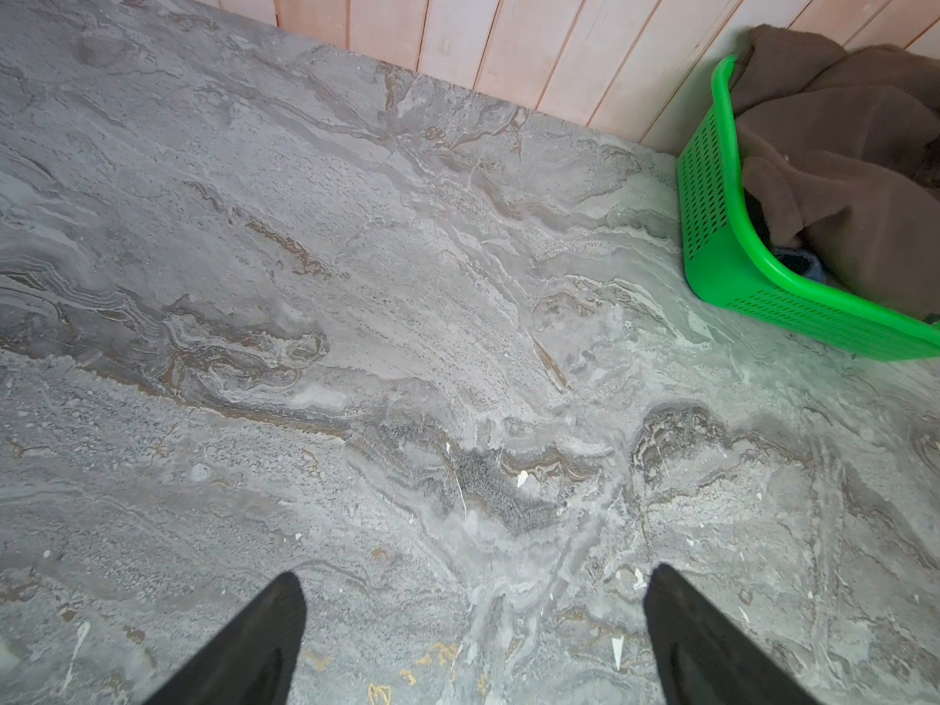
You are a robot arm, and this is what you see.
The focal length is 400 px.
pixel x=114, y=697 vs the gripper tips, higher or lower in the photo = lower
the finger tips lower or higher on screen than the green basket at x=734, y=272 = lower
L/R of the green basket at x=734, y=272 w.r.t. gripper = right
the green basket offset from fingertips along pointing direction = 30 centimeters
